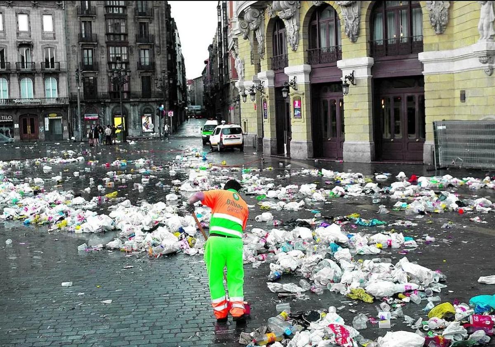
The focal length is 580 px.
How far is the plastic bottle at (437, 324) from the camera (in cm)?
645.7
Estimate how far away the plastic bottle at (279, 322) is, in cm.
654.3
